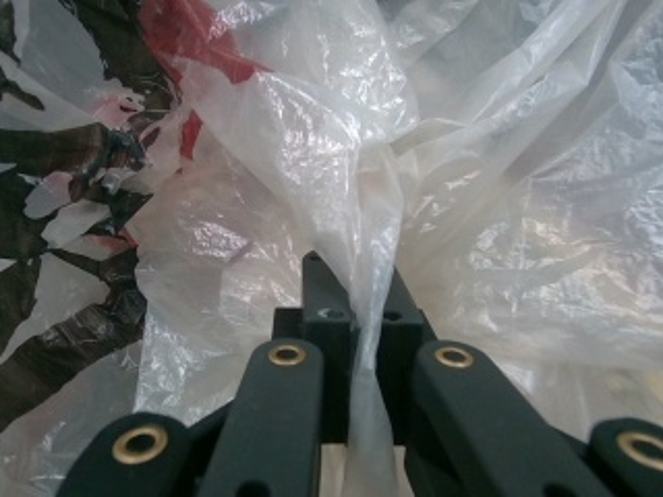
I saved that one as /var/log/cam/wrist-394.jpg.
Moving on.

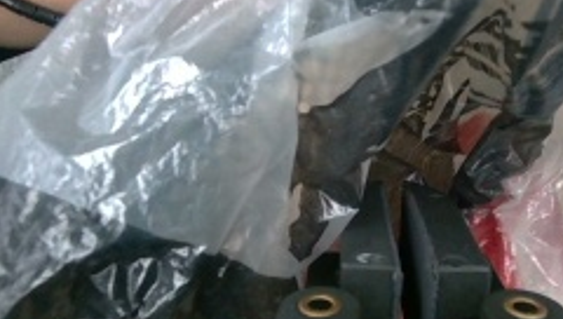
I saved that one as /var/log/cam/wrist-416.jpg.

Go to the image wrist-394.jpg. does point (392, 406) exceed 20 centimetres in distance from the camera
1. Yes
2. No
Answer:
2.
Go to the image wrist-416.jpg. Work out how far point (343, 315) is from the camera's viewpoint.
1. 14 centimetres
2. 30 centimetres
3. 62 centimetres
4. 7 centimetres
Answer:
4.
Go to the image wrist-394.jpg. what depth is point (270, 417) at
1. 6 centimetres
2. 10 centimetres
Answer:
1.
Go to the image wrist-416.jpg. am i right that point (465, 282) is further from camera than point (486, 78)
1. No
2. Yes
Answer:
1.
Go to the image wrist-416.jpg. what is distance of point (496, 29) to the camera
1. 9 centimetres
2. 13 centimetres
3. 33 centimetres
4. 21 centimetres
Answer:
1.
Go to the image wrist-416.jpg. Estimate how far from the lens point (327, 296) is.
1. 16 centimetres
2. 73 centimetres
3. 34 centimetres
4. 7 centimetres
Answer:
4.
